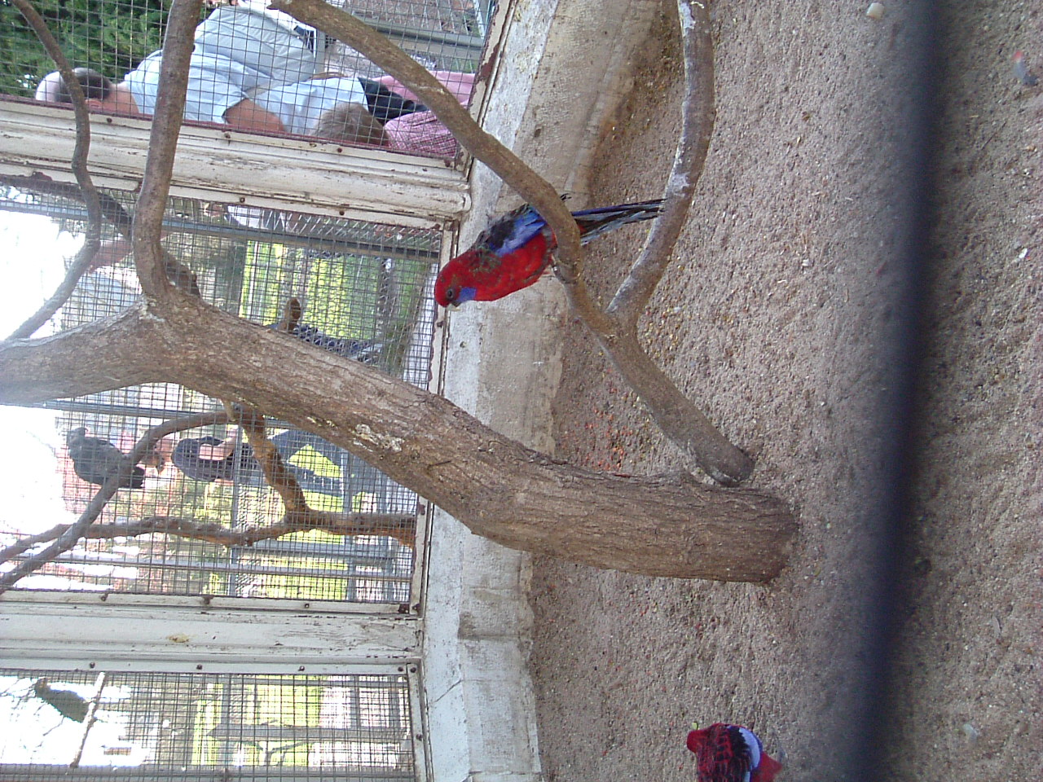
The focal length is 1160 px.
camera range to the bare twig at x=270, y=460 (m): 2.08
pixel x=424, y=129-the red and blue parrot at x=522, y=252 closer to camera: red and blue parrot at x=522, y=252
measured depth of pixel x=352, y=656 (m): 2.12
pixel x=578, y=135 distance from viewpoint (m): 2.12
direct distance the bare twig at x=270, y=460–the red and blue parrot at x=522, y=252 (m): 0.69
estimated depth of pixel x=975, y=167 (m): 1.29
